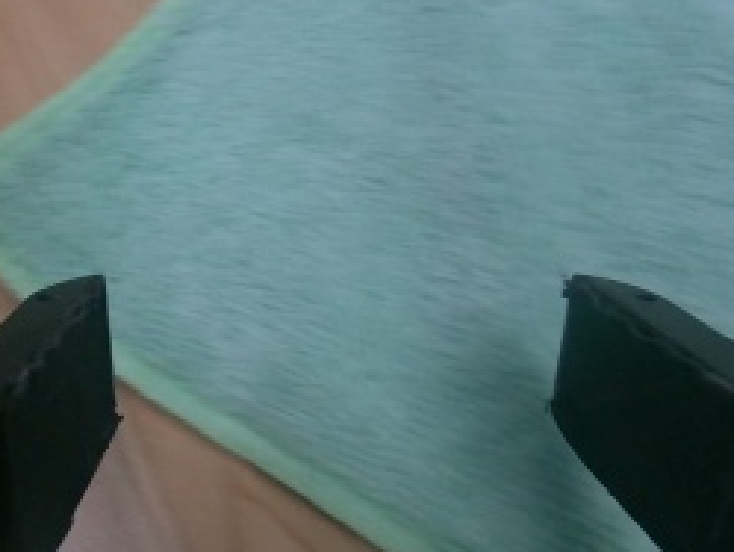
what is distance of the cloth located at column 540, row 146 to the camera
I'd say 6.0 inches.
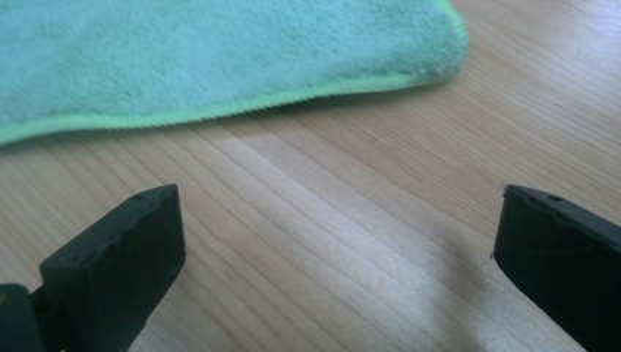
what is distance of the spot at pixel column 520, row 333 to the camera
I'd say 3.8 inches.
